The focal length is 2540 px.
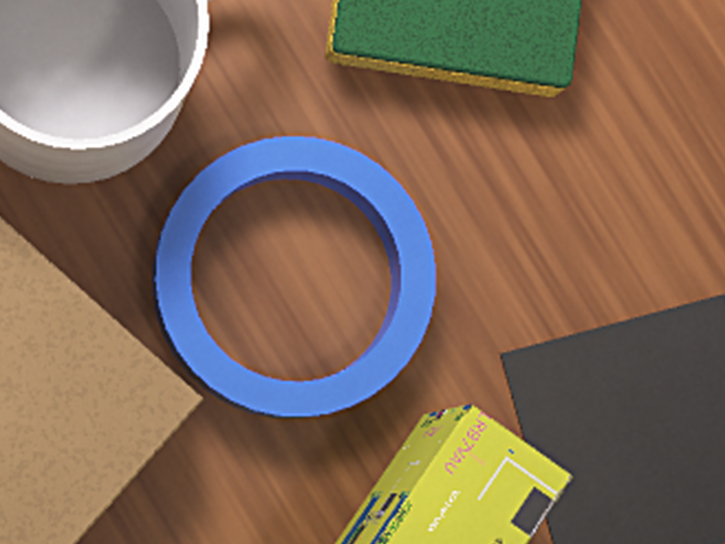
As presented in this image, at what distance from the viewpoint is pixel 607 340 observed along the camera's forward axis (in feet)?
3.100

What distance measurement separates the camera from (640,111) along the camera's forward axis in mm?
957

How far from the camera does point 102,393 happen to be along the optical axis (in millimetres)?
870

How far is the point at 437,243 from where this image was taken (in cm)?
94.2

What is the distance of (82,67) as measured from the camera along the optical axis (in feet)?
3.034

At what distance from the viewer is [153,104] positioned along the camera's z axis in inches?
36.50

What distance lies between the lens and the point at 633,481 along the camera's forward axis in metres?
0.941

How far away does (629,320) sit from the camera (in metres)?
0.947
